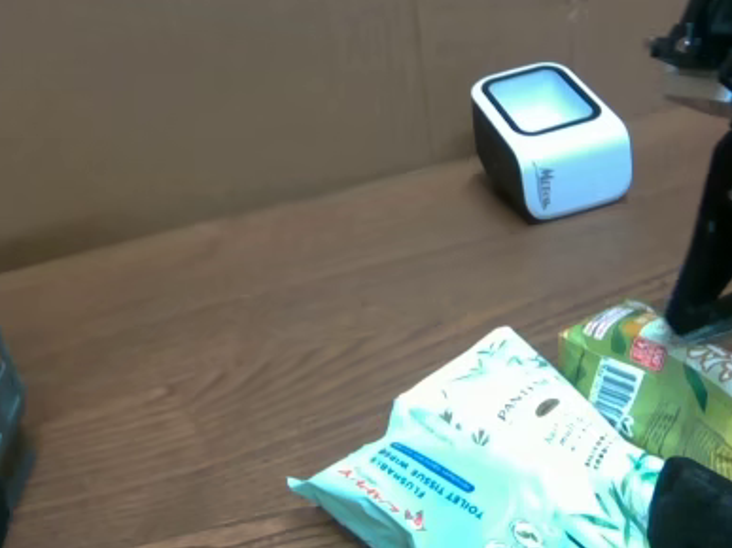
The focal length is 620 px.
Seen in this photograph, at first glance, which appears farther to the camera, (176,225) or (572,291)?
(176,225)

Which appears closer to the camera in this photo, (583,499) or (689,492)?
(689,492)

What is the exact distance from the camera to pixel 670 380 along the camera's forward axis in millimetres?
270

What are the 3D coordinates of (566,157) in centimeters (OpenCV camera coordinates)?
(14.9, -8.7, 47.3)

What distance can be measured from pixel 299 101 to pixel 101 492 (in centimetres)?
39.9

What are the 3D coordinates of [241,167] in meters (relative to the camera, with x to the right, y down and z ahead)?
(-0.127, -0.108, 0.613)

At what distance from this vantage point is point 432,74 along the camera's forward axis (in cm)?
59.7

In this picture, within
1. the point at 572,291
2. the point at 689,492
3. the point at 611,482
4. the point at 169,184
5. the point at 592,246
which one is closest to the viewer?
the point at 689,492

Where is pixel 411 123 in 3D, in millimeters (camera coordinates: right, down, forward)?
(44, -150, 618)

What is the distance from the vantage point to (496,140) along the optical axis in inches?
19.87

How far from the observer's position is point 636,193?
0.506 m

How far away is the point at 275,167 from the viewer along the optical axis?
618 millimetres

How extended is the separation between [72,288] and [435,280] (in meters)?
0.332

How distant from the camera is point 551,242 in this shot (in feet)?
1.531

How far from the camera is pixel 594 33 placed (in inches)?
23.73

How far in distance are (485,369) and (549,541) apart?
106 mm

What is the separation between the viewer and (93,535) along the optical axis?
11.82 inches

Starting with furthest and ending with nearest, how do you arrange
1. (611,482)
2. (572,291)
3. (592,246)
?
(592,246)
(572,291)
(611,482)

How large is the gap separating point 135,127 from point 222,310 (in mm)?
233

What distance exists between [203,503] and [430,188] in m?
0.372

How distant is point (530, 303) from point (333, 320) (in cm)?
13.1

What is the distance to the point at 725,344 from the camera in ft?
1.133

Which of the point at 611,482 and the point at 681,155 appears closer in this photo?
the point at 611,482
